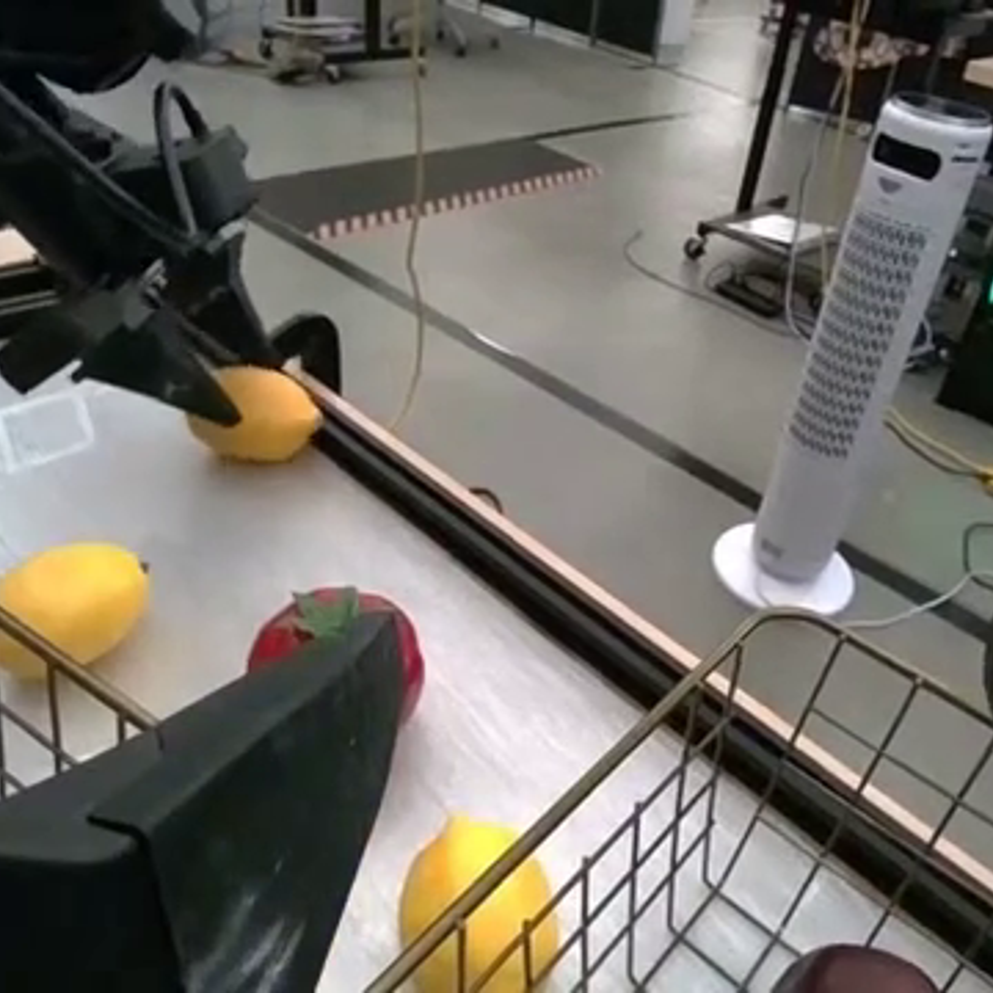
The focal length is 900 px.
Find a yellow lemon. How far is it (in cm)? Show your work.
Pixel: (279, 415)
Opposite edges: (231, 459), (282, 373)
Apparent size = sqrt((282 - 231)**2 + (459 - 373)**2) = 100 px
Real size ~ 5.9 cm
Depth = focal length * real size / apparent size = 900 * 5.9 / 100 = 53.1 cm
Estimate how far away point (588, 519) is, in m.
1.93
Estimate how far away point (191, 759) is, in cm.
6.9
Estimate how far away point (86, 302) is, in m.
0.40
